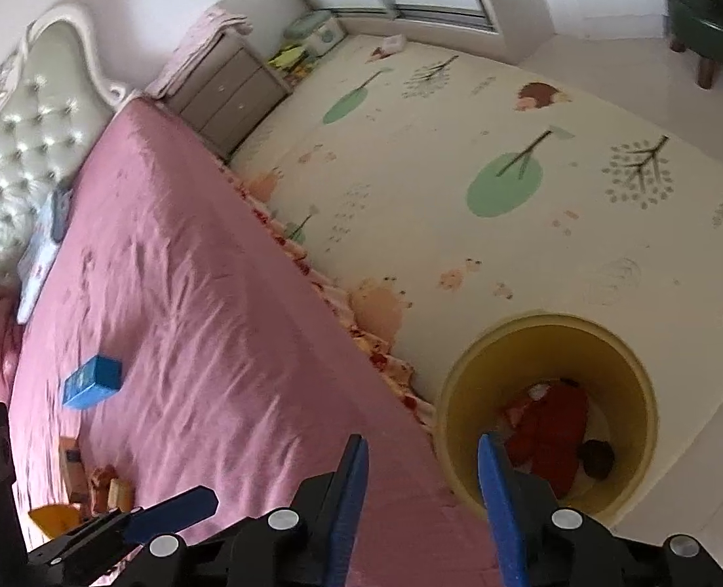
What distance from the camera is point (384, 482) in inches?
12.13

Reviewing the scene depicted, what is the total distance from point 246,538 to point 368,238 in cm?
100.4

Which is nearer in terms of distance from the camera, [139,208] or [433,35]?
[139,208]

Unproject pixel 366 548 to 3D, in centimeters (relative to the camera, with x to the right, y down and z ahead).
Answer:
(-0.2, 18.1, 24.6)

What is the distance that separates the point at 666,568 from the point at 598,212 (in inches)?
34.38

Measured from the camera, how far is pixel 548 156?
2.850ft

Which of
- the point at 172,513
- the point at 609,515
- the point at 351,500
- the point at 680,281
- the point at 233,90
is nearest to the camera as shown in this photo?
the point at 351,500

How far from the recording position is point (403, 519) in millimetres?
278

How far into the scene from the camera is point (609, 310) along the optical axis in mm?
675

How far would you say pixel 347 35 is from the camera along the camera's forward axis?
168.7cm

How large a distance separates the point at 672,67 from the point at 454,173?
776 millimetres

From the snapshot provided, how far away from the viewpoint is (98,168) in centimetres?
123.4

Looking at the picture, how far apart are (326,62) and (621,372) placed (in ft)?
5.807

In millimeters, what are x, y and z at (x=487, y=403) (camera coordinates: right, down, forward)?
(204, 179, 617)

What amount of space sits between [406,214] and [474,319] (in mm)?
347

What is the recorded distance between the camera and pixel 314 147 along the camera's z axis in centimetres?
136.0

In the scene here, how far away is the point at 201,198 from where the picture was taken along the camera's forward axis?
0.691 m

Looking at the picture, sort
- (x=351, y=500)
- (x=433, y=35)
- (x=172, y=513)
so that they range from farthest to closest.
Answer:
1. (x=433, y=35)
2. (x=172, y=513)
3. (x=351, y=500)

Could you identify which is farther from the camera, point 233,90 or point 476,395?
point 233,90

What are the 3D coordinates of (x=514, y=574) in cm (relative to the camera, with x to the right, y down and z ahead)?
(2.8, 5.5, 6.0)

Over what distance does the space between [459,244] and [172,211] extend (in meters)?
0.614

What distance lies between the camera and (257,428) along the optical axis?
33.9cm

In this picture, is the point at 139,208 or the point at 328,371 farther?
the point at 139,208
